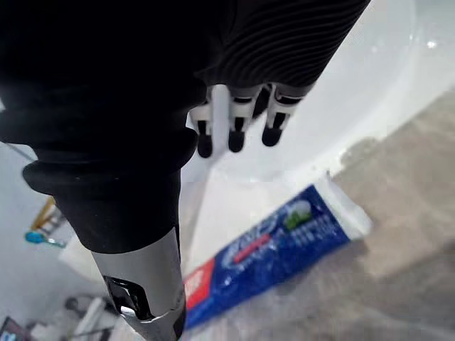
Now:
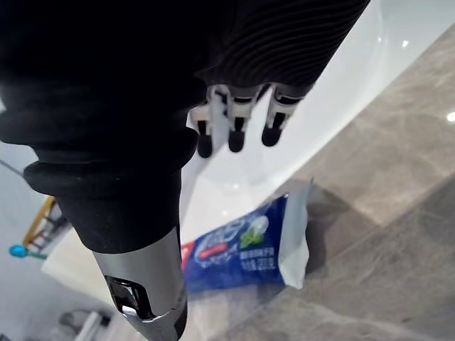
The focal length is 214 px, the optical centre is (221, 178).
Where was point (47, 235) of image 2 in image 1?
[55, 221]
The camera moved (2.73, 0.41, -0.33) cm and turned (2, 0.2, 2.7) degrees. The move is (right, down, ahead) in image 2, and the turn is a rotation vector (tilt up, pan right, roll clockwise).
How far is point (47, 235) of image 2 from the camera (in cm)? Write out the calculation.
Match in image 1: (55, 221)
Lens distortion: small
Corrected for the turn = (55, 221) rotated by (-2, -0.2, -2.7) degrees = (55, 237)
Parallax in x = 55 - 47 = 8 px, too small to triangulate
Estimated depth ~ 58.5 cm
